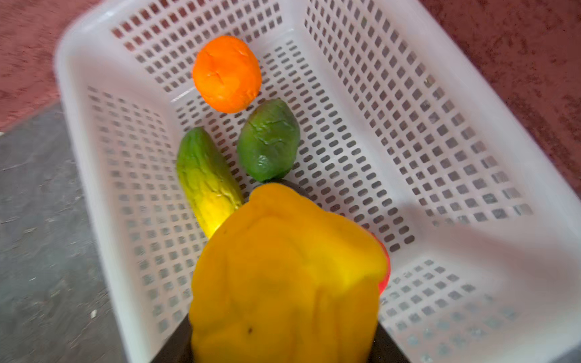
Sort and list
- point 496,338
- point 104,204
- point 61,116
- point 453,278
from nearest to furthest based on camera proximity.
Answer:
point 496,338, point 104,204, point 453,278, point 61,116

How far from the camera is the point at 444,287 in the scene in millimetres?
176

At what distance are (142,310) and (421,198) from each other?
9.37 inches

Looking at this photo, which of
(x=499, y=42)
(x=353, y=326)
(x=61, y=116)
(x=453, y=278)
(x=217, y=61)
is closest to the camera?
(x=353, y=326)

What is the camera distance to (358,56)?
0.216 m

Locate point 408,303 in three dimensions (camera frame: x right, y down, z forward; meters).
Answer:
(0.088, 0.086, 0.179)

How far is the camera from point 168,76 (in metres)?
0.252

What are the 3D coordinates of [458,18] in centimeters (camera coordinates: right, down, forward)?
(19.3, -17.6, 26.9)

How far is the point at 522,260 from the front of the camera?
0.496 feet

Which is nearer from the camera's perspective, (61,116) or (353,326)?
(353,326)

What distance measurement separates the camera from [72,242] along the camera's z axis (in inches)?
10.37

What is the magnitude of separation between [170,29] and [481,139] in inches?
10.97

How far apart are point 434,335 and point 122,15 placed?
1.105 feet

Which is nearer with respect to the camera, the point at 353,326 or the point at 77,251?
the point at 353,326

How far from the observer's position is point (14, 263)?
0.868ft

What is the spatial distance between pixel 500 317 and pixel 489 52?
254mm

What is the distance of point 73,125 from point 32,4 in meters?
0.187

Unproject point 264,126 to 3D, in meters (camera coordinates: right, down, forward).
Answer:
(-0.024, -0.046, 0.198)

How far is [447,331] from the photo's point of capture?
146mm

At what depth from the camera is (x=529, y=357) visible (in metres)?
0.122

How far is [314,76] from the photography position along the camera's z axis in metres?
0.263

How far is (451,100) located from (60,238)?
16.91 inches

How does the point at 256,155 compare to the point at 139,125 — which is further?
the point at 139,125
